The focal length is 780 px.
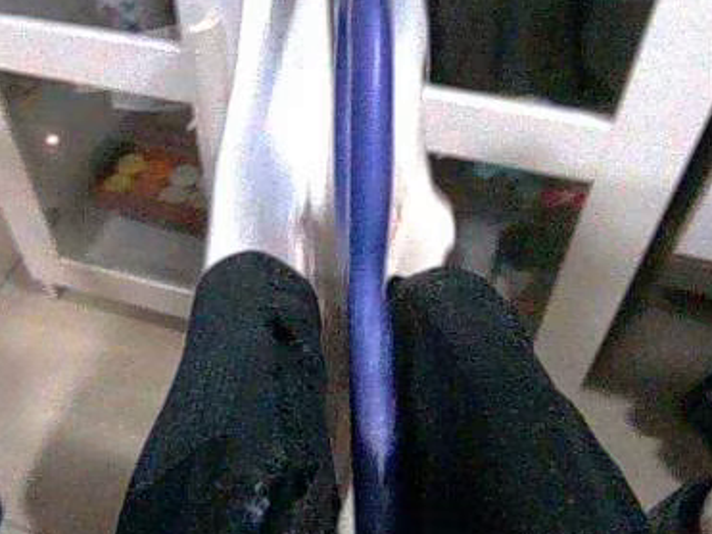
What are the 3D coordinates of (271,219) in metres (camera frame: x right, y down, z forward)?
(-0.014, -0.008, 0.123)

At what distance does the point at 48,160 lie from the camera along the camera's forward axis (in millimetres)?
898

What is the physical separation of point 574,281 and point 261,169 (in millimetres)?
687

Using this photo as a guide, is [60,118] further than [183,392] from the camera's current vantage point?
Yes

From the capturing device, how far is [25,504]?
90.7 centimetres

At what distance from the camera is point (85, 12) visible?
727 mm

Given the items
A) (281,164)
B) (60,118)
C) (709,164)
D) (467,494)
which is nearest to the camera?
(467,494)

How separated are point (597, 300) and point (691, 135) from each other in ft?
0.754

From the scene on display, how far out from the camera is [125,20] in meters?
0.715

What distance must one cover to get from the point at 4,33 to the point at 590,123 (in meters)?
0.555

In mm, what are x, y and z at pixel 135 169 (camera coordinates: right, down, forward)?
(-301, -131, 1022)

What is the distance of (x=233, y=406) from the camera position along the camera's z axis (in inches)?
2.60

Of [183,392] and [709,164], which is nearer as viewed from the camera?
[183,392]

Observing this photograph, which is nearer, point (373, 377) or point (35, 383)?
point (373, 377)

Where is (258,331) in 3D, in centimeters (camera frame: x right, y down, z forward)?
(-1.0, 0.6, 7.6)

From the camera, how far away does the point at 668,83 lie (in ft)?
1.874

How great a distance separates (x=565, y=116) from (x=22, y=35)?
0.515 metres

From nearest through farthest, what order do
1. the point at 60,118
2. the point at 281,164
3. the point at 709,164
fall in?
the point at 281,164
the point at 709,164
the point at 60,118

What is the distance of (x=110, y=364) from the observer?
40.28 inches

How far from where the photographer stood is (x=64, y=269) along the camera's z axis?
3.288 ft

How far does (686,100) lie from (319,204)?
52.4 cm

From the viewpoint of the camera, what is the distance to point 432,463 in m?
0.074
